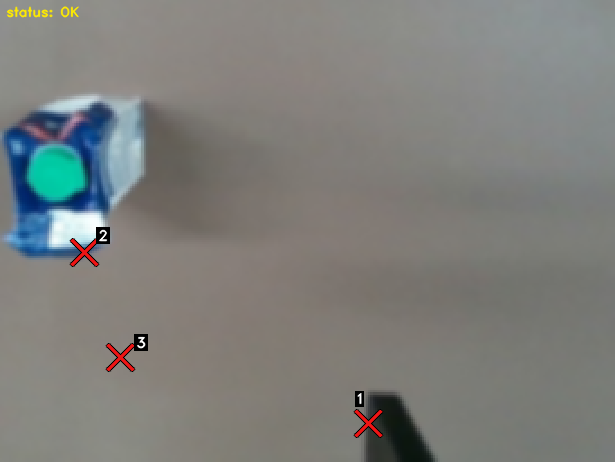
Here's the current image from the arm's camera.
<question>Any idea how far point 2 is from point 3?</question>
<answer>Estimated: 0.252 meters.</answer>
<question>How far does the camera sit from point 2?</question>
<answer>I'd say 0.381 meters.</answer>
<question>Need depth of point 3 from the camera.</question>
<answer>It's about 0.605 meters away.</answer>
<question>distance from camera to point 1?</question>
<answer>I'd estimate 0.154 meters.</answer>
